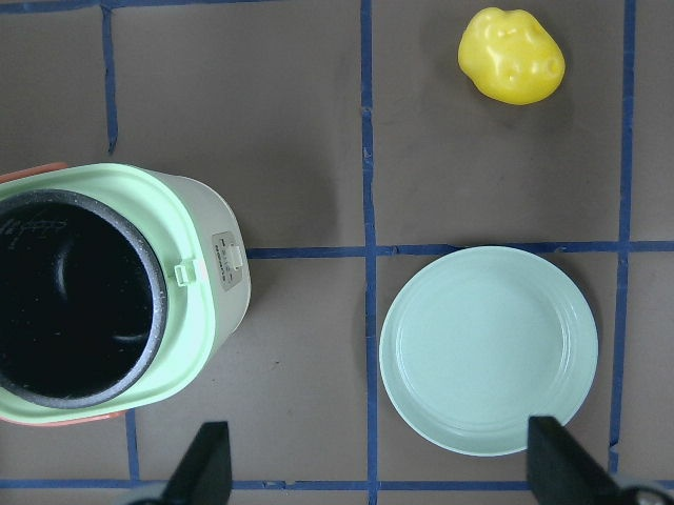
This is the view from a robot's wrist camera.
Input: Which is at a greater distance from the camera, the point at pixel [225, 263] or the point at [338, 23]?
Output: point at [338, 23]
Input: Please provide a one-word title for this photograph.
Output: Tabletop
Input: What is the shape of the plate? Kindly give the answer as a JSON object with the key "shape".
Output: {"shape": "round"}
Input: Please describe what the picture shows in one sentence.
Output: A yellow, lumpy object, a pale round plate and a rice-cooker-like appliance with a dark inner pot rest on a grey surface marked with a grid of blue tape, with dark gripper fingers visible at the lower edge.
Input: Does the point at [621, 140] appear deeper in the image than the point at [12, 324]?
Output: Yes
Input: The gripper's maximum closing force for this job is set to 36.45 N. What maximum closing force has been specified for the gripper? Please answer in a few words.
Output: 36.45 N
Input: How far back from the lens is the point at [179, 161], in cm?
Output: 47.0
